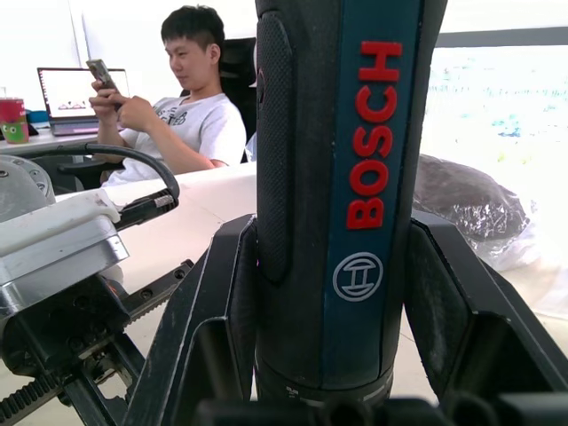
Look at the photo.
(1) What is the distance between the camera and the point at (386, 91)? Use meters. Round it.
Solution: It's about 0.06 m away.
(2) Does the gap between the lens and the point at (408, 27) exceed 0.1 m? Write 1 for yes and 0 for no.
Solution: 0
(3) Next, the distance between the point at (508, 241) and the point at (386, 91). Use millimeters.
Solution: The distance is about 425 mm.
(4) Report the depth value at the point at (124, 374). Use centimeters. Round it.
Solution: About 15 cm.
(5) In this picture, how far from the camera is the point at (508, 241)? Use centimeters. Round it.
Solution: Maybe 41 cm.
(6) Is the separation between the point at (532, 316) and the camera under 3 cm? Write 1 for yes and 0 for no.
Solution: 0
